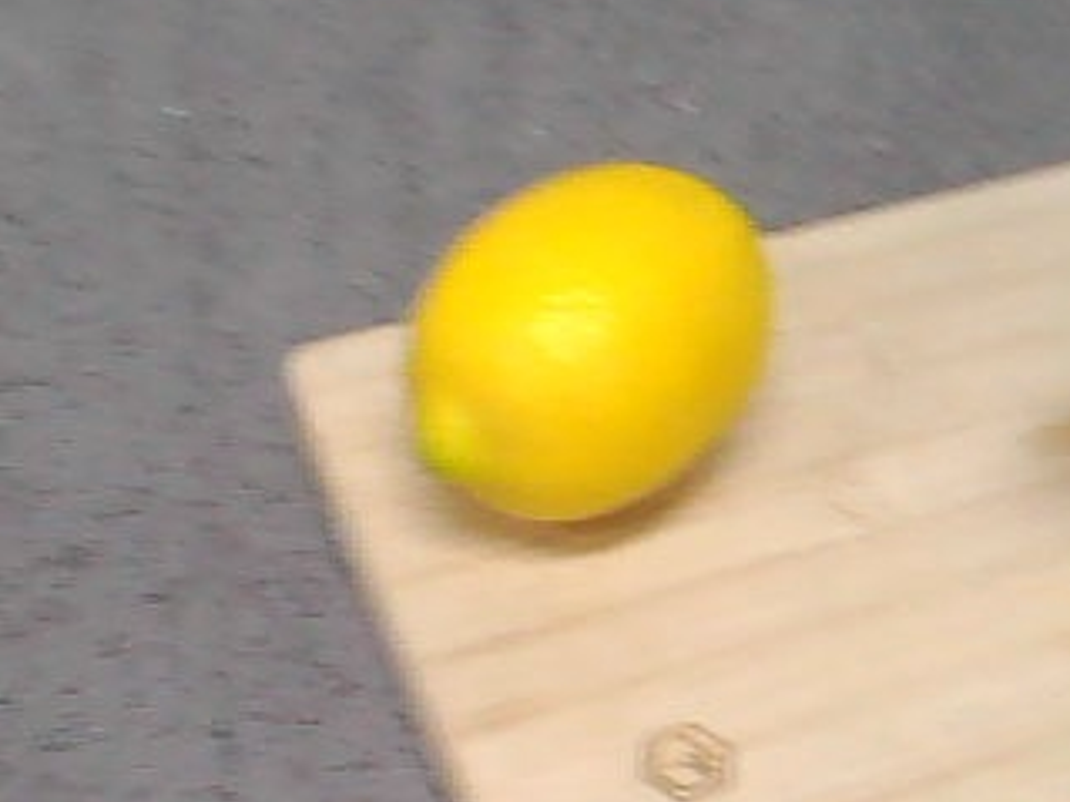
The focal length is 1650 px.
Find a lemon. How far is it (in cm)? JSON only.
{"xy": [592, 340], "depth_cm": 30.0}
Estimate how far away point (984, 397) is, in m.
0.369
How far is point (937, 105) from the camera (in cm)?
47.6
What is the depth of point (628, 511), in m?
0.344
